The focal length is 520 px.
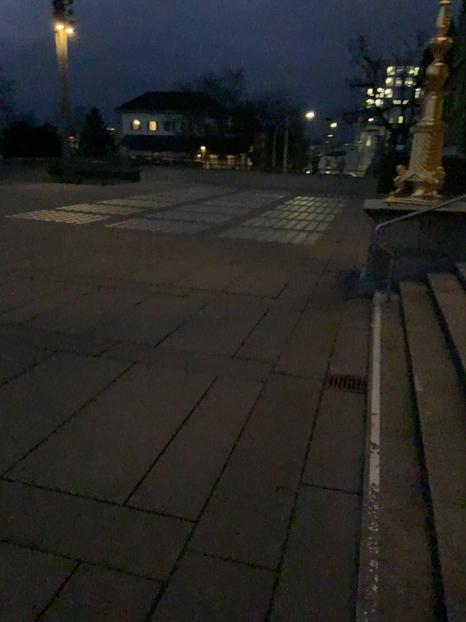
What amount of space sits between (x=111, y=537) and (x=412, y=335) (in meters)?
3.14

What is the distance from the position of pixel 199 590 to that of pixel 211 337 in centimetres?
297

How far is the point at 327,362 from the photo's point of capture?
4570 millimetres

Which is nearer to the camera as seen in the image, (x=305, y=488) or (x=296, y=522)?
(x=296, y=522)

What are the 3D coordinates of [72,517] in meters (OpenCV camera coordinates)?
(-0.78, 1.04, 2.52)

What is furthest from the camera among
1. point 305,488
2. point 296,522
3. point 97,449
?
point 97,449

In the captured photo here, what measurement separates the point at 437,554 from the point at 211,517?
1.04m

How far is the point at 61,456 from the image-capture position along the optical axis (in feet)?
9.86

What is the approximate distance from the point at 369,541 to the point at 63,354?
303 cm

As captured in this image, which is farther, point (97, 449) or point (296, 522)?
point (97, 449)

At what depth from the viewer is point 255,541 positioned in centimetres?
242

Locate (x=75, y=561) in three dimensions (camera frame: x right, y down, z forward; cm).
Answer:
(-68, 112, 226)

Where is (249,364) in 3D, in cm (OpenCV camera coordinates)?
(15, 52, 445)

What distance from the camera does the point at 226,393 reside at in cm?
390

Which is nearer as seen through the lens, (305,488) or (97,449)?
(305,488)

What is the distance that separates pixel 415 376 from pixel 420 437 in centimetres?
86

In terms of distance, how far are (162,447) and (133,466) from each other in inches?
10.0

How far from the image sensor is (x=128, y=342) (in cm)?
477

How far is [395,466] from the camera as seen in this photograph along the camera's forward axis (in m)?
2.78

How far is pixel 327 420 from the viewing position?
358 cm

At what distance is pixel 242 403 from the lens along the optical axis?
3.77 metres

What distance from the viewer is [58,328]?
16.3 feet

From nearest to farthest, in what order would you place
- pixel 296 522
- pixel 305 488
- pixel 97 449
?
pixel 296 522, pixel 305 488, pixel 97 449
